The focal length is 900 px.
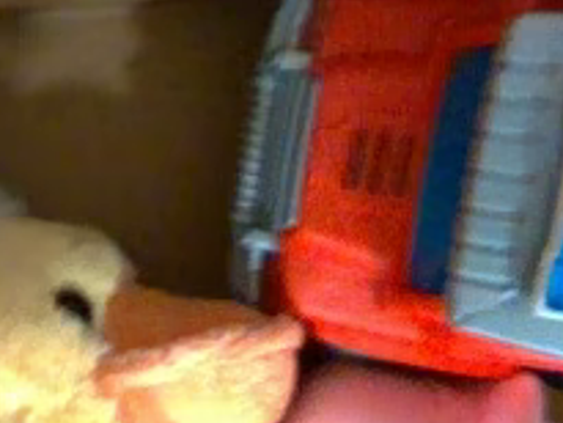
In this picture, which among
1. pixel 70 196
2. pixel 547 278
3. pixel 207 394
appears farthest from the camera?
pixel 70 196

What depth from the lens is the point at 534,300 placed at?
0.113m

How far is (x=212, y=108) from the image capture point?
0.567 feet

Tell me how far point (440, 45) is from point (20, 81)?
77mm

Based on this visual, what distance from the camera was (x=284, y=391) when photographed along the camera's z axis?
13.8 centimetres

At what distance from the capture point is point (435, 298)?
5.07 inches

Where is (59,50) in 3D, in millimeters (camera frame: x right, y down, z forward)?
(-42, -31, 166)

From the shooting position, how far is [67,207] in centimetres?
16.8

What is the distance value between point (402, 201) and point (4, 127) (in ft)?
0.252

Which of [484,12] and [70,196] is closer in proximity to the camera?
[484,12]

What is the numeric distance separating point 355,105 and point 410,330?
1.31 inches

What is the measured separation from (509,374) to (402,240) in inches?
1.00

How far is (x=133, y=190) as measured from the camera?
0.559 feet

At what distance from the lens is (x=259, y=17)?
173 millimetres

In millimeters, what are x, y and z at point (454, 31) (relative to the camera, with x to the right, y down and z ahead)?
(22, -24, 132)

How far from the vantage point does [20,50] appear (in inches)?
6.47

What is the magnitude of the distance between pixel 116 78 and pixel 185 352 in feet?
0.203

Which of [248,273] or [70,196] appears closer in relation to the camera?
[248,273]

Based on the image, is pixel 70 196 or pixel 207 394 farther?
pixel 70 196

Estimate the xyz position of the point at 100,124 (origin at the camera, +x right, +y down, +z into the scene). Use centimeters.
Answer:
(-3.4, -1.7, 16.8)

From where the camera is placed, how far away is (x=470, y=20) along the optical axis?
132 millimetres

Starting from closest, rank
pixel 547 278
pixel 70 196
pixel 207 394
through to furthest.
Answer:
pixel 547 278 < pixel 207 394 < pixel 70 196
